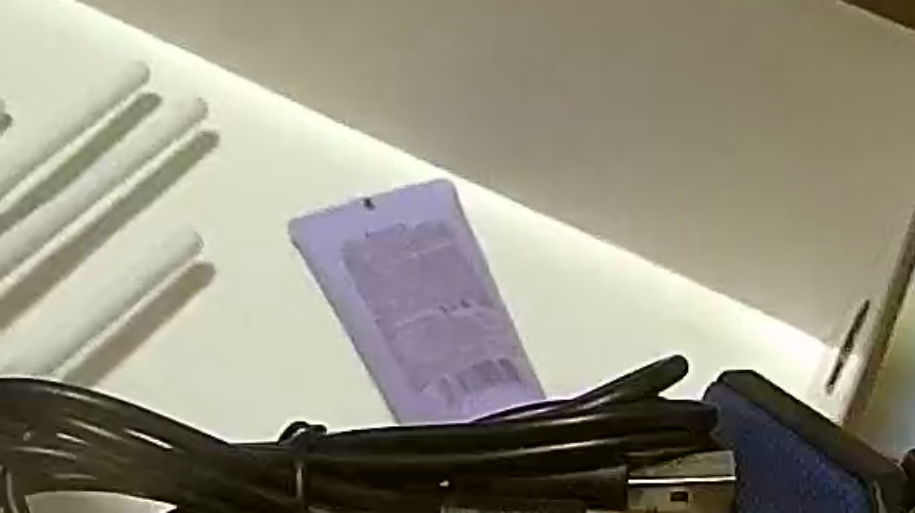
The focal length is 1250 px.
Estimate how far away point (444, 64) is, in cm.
31.1
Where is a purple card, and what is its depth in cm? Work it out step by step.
Location: (397, 260)
Edges: (350, 338), (490, 278)
Size in the image = sqrt((490 - 350)^2 + (338 - 278)^2) = 152 px
Physical size ≈ 3.7 cm
Depth = focal length * physical size / size in the image = 1250 * 3.7 / 152 = 30.4 cm
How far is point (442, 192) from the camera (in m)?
0.332
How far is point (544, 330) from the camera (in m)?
0.303
